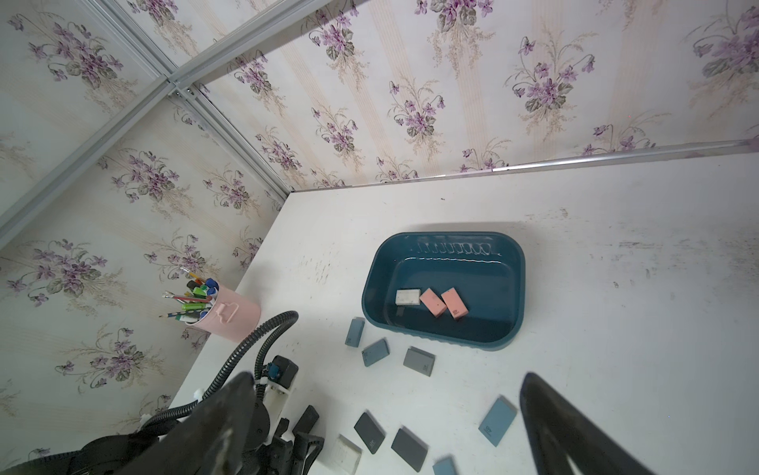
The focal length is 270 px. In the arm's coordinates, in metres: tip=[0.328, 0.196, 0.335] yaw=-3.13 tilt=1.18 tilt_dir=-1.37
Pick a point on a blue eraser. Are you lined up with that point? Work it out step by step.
Blue eraser: pixel (494, 426)
Going straight down, the gripper lands at: (496, 444)
Offset right in the image ≈ 0.002 m
Offset up in the image ≈ 0.017 m
Image right, in the arm's axes = (cos(yaw), sin(yaw)) = (cos(-3.13), sin(-3.13)) = (-1.000, -0.012)
Image up, in the arm's axes = (-sin(yaw), cos(yaw)) = (0.012, -1.000)
Move = offset right × image right + offset up × image up = 0.002 × (-1.000, -0.012) + 0.017 × (0.012, -1.000) = (-0.002, -0.017) m
Target = tip + move = (0.328, 0.196) + (-0.002, -0.017) = (0.326, 0.179) m
Length of the move = √((-0.002)² + (-0.017)²) = 0.017 m
Lined up (within 0.02 m)? 0.017 < 0.02, so yes
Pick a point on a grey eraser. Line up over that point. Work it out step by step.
Grey eraser: pixel (420, 360)
Going straight down, the gripper lands at: (496, 444)
Offset right in the image ≈ -0.086 m
Offset up in the image ≈ 0.100 m
Image right, in the arm's axes = (cos(yaw), sin(yaw)) = (cos(-3.13), sin(-3.13)) = (-1.000, -0.012)
Image up, in the arm's axes = (-sin(yaw), cos(yaw)) = (0.012, -1.000)
Move = offset right × image right + offset up × image up = -0.086 × (-1.000, -0.012) + 0.100 × (0.012, -1.000) = (0.087, -0.099) m
Target = tip + move = (0.328, 0.196) + (0.087, -0.099) = (0.415, 0.097) m
Length of the move = √(0.087² + (-0.099)²) = 0.132 m
Lined up to begin with (within 0.02 m)? 0.132 ≥ 0.02, so no
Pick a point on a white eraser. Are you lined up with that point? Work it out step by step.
White eraser: pixel (407, 295)
Going straight down, the gripper lands at: (496, 444)
Offset right in the image ≈ -0.100 m
Offset up in the image ≈ 0.202 m
Image right, in the arm's axes = (cos(yaw), sin(yaw)) = (cos(-3.13), sin(-3.13)) = (-1.000, -0.012)
Image up, in the arm's axes = (-sin(yaw), cos(yaw)) = (0.012, -1.000)
Move = offset right × image right + offset up × image up = -0.100 × (-1.000, -0.012) + 0.202 × (0.012, -1.000) = (0.102, -0.201) m
Target = tip + move = (0.328, 0.196) + (0.102, -0.201) = (0.430, -0.005) m
Length of the move = √(0.102² + (-0.201)²) = 0.225 m
Lined up (within 0.02 m)? 0.225 ≥ 0.02, so no
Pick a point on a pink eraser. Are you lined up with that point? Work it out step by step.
Pink eraser: pixel (452, 299)
Going straight down, the gripper lands at: (496, 444)
Offset right in the image ≈ -0.023 m
Offset up in the image ≈ 0.180 m
Image right, in the arm's axes = (cos(yaw), sin(yaw)) = (cos(-3.13), sin(-3.13)) = (-1.000, -0.012)
Image up, in the arm's axes = (-sin(yaw), cos(yaw)) = (0.012, -1.000)
Move = offset right × image right + offset up × image up = -0.023 × (-1.000, -0.012) + 0.180 × (0.012, -1.000) = (0.025, -0.180) m
Target = tip + move = (0.328, 0.196) + (0.025, -0.180) = (0.353, 0.016) m
Length of the move = √(0.025² + (-0.180)²) = 0.182 m
Lined up (within 0.02 m)? 0.182 ≥ 0.02, so no
